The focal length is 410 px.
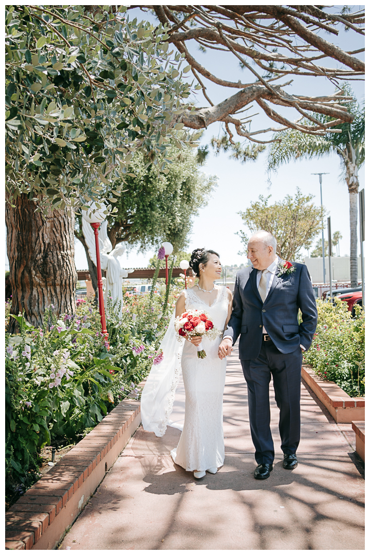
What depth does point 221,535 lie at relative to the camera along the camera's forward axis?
2.54 m

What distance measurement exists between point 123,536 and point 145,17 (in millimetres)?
5985

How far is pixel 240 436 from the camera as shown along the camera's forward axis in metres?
4.37

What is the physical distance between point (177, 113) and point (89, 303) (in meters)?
5.45

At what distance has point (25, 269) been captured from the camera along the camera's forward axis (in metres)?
5.38

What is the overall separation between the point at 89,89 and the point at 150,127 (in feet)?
1.21

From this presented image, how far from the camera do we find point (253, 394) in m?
3.56

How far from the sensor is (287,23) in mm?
4664

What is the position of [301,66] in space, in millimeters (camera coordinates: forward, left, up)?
(5988, -1702, 3085)

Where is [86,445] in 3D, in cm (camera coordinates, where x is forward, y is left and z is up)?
(326, 79, -134)

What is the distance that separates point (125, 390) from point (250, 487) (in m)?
2.28

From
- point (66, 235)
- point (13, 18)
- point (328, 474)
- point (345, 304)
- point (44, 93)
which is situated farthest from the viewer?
point (345, 304)

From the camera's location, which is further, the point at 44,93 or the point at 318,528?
the point at 318,528

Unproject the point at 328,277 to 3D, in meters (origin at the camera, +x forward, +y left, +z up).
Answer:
(51.97, -18.16, 0.03)

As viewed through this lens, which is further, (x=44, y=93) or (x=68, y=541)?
(x=68, y=541)

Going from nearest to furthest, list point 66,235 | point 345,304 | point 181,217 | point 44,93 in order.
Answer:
point 44,93, point 66,235, point 345,304, point 181,217

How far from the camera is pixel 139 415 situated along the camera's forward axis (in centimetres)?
480

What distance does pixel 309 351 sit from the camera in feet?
21.5

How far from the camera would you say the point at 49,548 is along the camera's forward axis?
7.56 ft

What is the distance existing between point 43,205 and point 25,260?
6.78ft

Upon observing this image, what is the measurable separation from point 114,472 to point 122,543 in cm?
108

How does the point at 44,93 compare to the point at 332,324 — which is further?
the point at 332,324

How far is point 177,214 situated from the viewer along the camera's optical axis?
16.3 m
